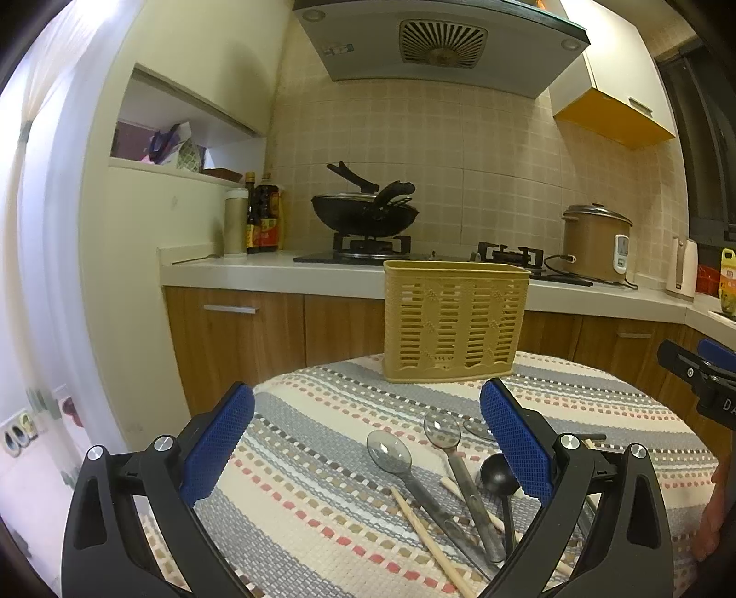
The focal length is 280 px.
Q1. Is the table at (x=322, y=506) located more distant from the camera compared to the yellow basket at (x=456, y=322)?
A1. no

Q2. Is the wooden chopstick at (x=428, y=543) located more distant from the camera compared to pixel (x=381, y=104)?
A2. no

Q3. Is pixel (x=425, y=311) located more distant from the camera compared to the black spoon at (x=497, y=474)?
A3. yes

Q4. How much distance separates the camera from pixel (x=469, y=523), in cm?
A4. 15 centimetres

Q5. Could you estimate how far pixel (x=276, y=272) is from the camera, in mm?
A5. 534 millimetres

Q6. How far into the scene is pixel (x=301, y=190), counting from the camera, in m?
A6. 1.07 metres

